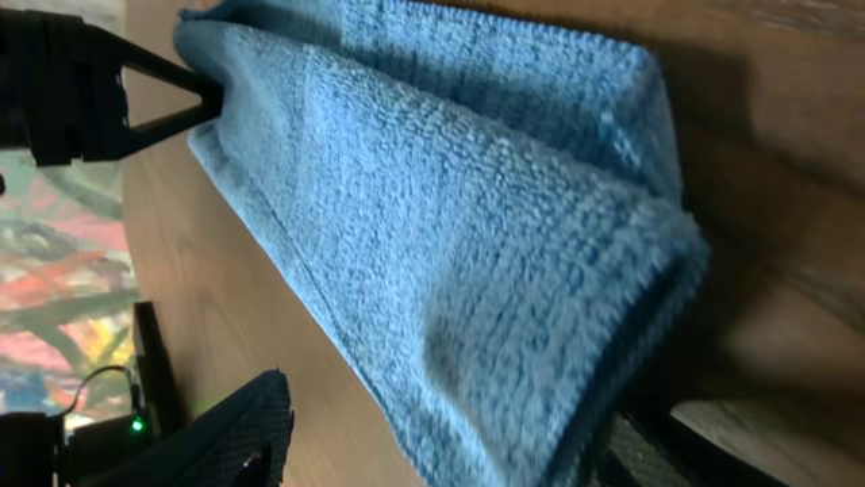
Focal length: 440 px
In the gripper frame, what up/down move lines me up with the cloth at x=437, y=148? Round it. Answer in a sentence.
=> For the arm to point straight at the cloth at x=437, y=148, its up/down shift in the gripper's frame is 0.05 m up.
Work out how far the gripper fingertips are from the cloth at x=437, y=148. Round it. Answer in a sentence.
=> Distance from the claw tips to the cloth at x=437, y=148 is estimated at 0.06 m.
